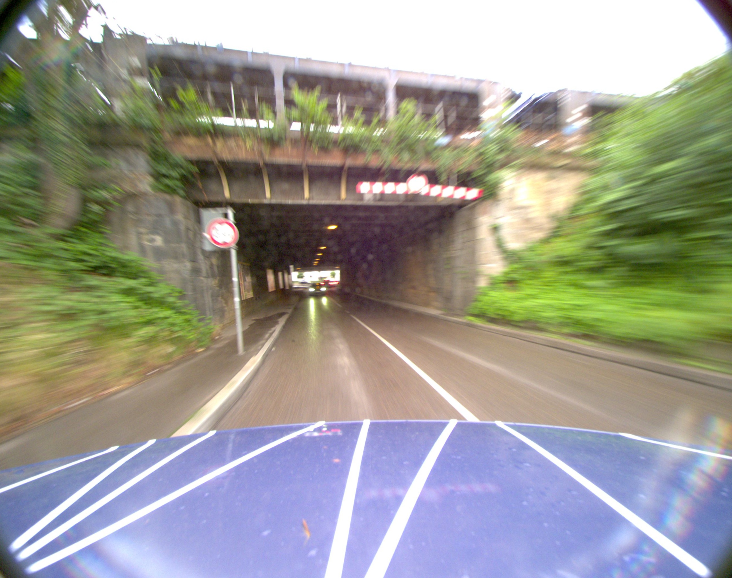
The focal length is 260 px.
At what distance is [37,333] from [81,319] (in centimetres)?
88

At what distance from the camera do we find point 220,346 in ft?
23.5

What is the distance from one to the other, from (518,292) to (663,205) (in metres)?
3.62

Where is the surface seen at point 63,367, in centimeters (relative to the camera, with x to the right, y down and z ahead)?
(-417, 104, 353)

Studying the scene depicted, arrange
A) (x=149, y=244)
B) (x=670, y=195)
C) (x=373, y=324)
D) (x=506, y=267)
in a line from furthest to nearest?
(x=373, y=324) > (x=506, y=267) > (x=149, y=244) > (x=670, y=195)

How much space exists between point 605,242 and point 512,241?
2.92m

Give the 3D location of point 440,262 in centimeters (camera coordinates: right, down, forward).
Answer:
(321, -129, 1127)

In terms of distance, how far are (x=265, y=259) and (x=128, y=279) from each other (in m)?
13.9

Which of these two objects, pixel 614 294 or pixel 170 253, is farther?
pixel 170 253

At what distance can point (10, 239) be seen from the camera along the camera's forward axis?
4880mm

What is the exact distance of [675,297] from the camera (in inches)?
192

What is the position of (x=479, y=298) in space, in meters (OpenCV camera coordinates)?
(3.78, 0.22, 8.71)

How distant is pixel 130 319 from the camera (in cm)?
494

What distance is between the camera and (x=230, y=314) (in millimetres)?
9937

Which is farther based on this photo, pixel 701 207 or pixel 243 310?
pixel 243 310

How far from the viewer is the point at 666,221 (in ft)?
14.8

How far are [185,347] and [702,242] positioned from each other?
1015 cm

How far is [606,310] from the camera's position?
17.4 feet

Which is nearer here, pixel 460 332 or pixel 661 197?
pixel 661 197

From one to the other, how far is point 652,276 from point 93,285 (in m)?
11.8

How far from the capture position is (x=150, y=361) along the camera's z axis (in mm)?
4967

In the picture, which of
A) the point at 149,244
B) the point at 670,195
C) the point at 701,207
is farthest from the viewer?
the point at 149,244

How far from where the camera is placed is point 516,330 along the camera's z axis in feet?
22.8
